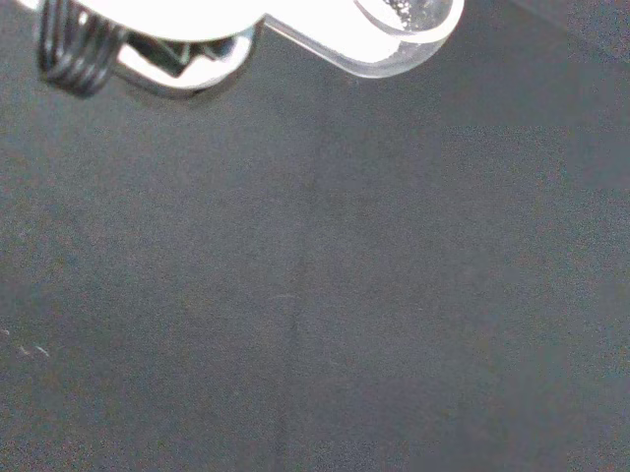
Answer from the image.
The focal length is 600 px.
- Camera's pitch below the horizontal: 53°
